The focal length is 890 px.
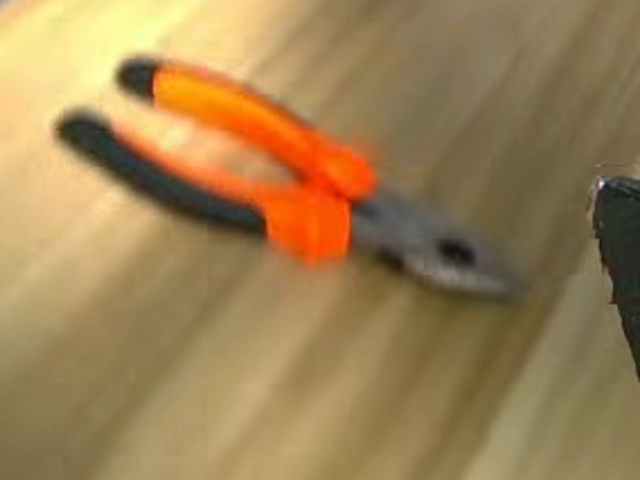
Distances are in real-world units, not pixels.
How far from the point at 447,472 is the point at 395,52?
0.166 m

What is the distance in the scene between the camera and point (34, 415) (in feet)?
0.840

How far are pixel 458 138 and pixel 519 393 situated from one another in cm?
9.8

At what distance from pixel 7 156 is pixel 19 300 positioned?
58 millimetres

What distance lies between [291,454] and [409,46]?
0.175m

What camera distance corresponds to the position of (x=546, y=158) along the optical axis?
1.113ft

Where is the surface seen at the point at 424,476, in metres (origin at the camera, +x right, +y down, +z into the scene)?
(0.028, 0.067, 0.268)

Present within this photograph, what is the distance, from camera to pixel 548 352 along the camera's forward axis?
297 mm

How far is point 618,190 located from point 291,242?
0.189 m

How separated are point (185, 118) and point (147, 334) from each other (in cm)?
8.5

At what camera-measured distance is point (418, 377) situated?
28.3 centimetres

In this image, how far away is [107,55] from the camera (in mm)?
332

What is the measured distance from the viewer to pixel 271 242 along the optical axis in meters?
0.302

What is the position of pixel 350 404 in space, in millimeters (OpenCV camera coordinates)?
(8, 48, 275)

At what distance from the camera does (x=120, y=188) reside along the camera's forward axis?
304 millimetres

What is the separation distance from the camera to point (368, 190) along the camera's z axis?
0.969ft

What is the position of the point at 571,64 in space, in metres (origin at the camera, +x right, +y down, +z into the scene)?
(0.100, -0.072, 0.369)

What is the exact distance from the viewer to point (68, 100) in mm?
318
